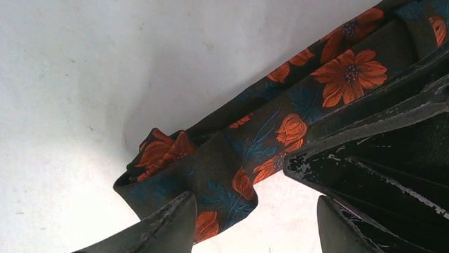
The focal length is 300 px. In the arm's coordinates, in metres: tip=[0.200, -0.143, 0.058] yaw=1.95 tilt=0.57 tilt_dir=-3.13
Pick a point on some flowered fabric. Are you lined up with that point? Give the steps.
Flowered fabric: pixel (208, 160)
Going straight down, the gripper lands at: (251, 195)
Offset right in the picture ≈ -0.020 m
Offset up in the picture ≈ 0.020 m
Picture right, in the arm's axes = (cos(yaw), sin(yaw)) = (cos(1.95), sin(1.95)) = (-0.370, 0.929)
Picture up, in the arm's axes = (-sin(yaw), cos(yaw)) = (-0.929, -0.370)
Move = offset right × picture right + offset up × picture up = -0.020 × (-0.370, 0.929) + 0.020 × (-0.929, -0.370) = (-0.011, -0.026) m
Goal = tip + move = (0.200, -0.143) + (-0.011, -0.026) = (0.189, -0.169) m
Distance to move = √((-0.011)² + (-0.026)²) = 0.028 m
Lined up (within 0.02 m)? 0.028 ≥ 0.02, so no
